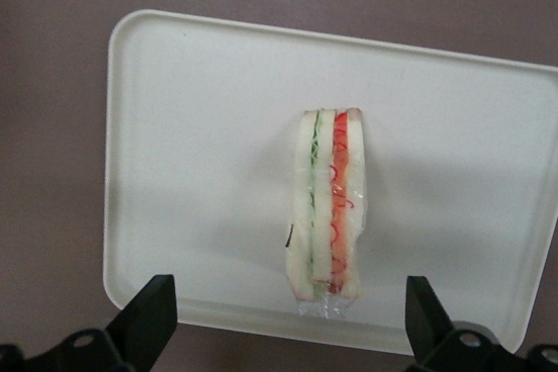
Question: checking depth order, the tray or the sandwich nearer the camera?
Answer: the sandwich

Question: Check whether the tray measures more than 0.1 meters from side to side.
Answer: yep

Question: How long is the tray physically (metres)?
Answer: 0.386 meters

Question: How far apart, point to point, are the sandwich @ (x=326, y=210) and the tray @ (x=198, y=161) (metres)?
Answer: 0.122 meters

